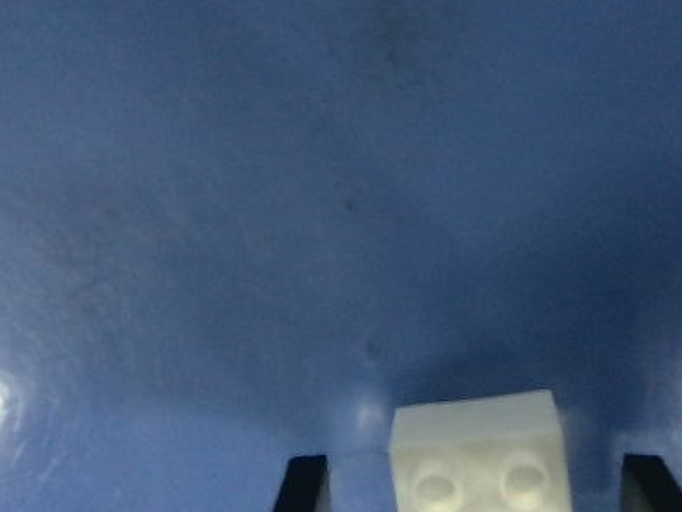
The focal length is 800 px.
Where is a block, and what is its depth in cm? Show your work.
Location: (478, 466)
Edge pixels: (399, 509), (568, 489)
Size in pixels = sqrt((568 - 399)**2 + (509 - 489)**2) = 170 px
Physical size ~ 3.1 cm
Distance from the camera = focal length * physical size / size in pixels = 800 * 3.1 / 170 = 14.6 cm
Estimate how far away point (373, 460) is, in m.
0.17
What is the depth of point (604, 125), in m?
0.16
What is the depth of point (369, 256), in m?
0.16
